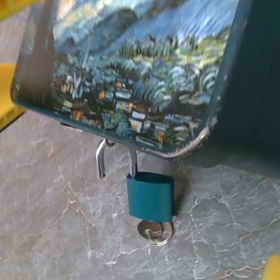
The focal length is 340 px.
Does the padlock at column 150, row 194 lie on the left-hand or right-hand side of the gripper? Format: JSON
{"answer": "right"}
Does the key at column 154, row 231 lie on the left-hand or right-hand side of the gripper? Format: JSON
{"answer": "right"}
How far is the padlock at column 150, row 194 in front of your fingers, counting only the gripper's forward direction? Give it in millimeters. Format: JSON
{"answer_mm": 77}
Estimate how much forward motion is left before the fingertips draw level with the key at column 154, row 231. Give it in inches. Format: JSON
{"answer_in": 3.2}
